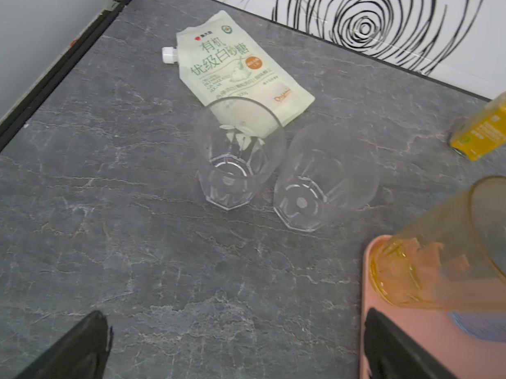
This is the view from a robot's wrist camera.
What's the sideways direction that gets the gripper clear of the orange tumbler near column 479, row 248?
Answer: left
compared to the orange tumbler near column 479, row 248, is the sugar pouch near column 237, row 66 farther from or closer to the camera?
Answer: farther
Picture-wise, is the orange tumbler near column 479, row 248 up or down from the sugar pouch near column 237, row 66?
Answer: down
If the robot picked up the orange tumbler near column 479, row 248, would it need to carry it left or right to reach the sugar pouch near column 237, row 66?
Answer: left
